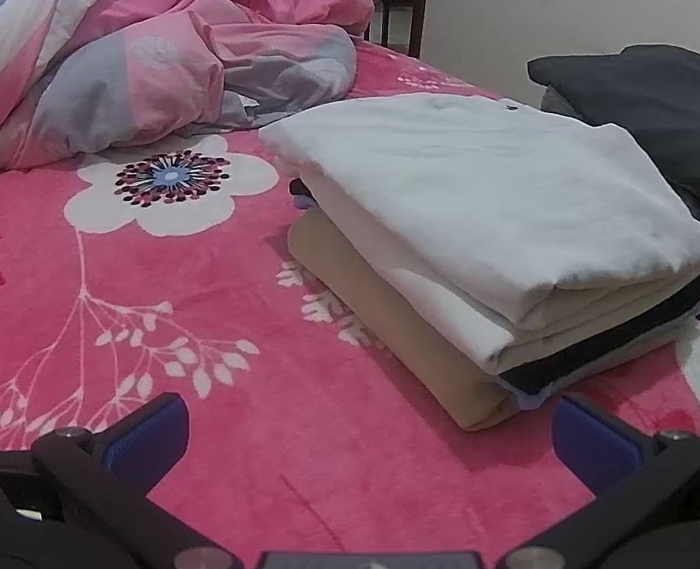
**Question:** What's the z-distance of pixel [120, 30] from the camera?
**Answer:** 68.3 cm

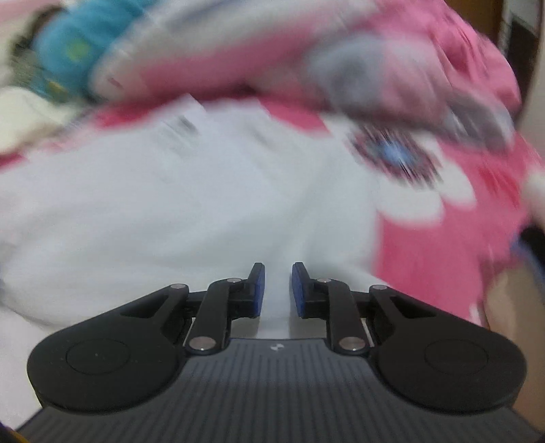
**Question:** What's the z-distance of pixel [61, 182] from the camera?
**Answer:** 22.0 cm

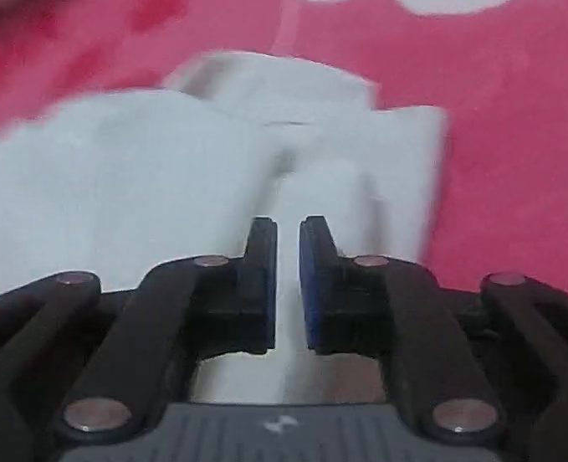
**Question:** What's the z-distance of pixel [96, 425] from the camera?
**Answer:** 6.2 cm

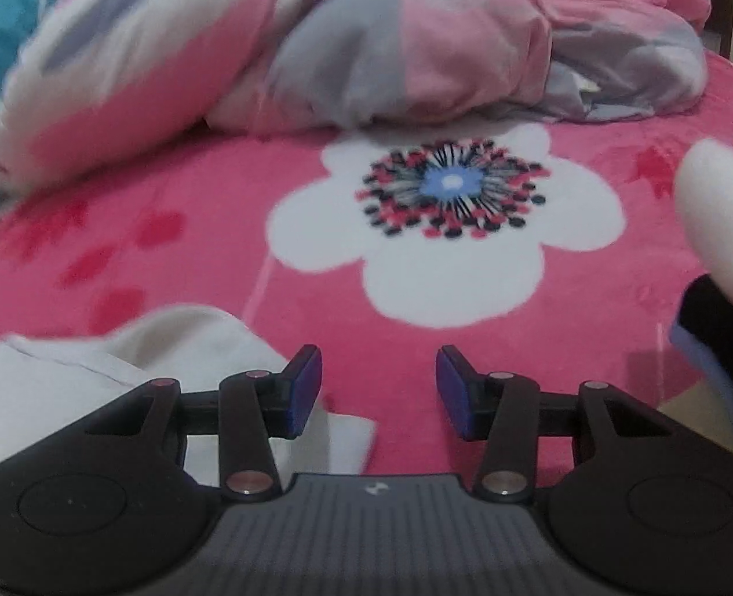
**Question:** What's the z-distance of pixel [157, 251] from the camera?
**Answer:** 29.9 cm

